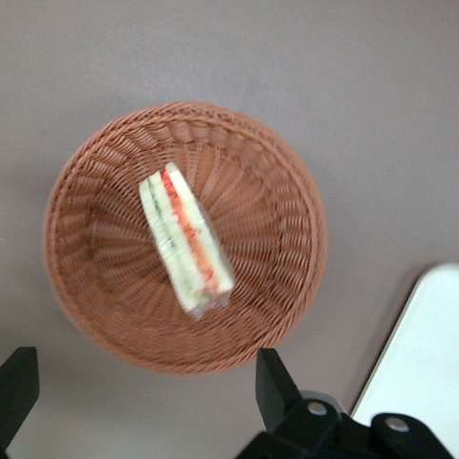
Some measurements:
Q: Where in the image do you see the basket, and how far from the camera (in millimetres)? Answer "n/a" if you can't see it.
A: [90, 288], 424 mm
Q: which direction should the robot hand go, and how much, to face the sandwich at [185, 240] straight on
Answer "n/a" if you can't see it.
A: Right by 20 mm and up by 18 mm
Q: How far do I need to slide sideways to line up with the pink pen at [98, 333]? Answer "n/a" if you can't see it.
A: n/a
